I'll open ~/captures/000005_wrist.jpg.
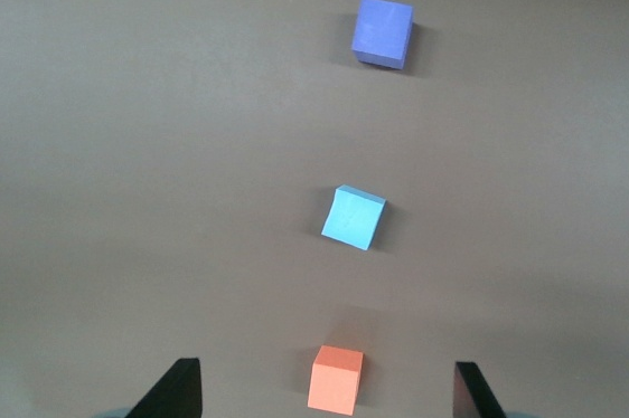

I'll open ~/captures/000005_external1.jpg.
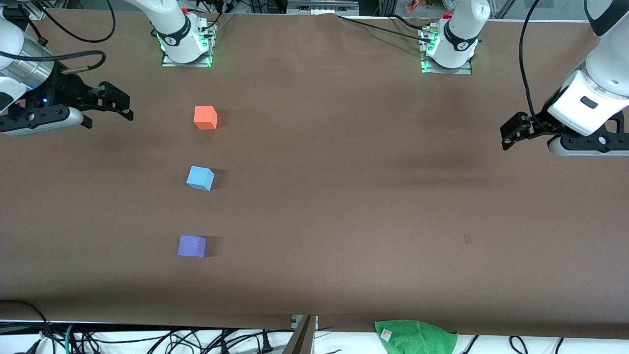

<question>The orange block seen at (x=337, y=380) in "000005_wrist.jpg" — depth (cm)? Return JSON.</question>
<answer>{"value_cm": 56.2}</answer>
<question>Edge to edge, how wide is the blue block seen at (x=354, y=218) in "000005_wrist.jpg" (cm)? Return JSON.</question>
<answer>{"value_cm": 6.0}</answer>
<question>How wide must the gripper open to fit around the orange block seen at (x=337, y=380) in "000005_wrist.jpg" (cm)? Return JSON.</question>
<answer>{"value_cm": 6.6}</answer>
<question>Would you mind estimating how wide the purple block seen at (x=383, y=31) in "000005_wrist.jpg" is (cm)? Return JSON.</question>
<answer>{"value_cm": 6.3}</answer>
